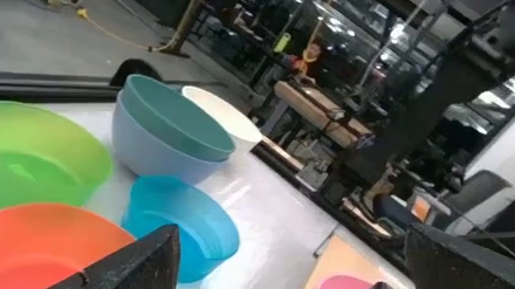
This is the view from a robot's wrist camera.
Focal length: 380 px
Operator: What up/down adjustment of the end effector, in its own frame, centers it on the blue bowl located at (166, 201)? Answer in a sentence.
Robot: The gripper should go 106 mm down.
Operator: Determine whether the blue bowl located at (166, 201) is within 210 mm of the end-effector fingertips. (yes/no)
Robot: no
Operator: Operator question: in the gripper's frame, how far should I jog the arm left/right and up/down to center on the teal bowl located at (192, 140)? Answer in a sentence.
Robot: The gripper should go 81 mm left and 44 mm down.
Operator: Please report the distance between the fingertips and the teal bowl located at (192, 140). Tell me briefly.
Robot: Close to 296 mm.
